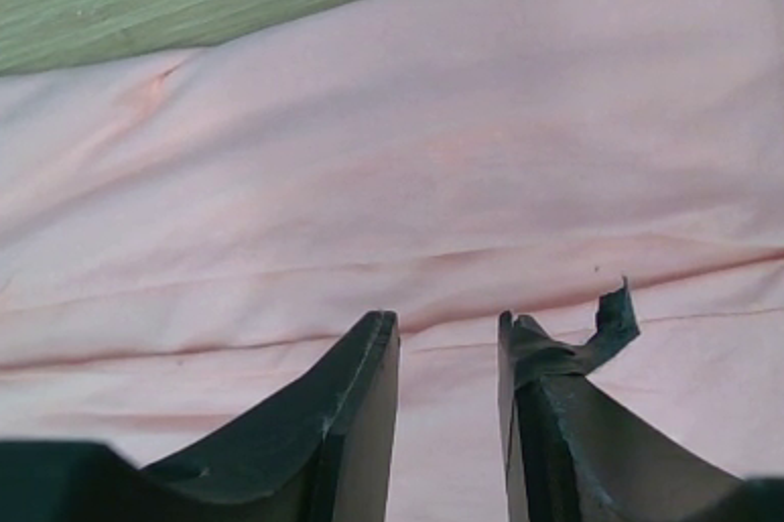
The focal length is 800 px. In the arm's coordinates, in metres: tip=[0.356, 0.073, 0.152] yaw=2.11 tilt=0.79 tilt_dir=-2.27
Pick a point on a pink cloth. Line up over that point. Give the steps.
Pink cloth: at (112, 250)
Going straight down, the gripper lands at: (576, 237)
Error right in the picture ≈ -0.196 m
Error up in the picture ≈ -0.014 m
Picture right, in the arm's axes = (cos(yaw), sin(yaw)) = (cos(2.11), sin(2.11)) = (-0.513, 0.858)
Picture up, in the arm's axes = (-sin(yaw), cos(yaw)) = (-0.858, -0.513)
Move = error right * picture right + error up * picture up = -0.196 * (-0.513, 0.858) + (-0.014) * (-0.858, -0.513) = (0.113, -0.161) m
Goal = tip + move = (0.356, 0.073) + (0.113, -0.161) = (0.469, -0.088) m
Distance to move = sqrt(0.113^2 + (-0.161)^2) = 0.197 m
Lined up to begin with (within 0.02 m)? 0.197 >= 0.02, so no
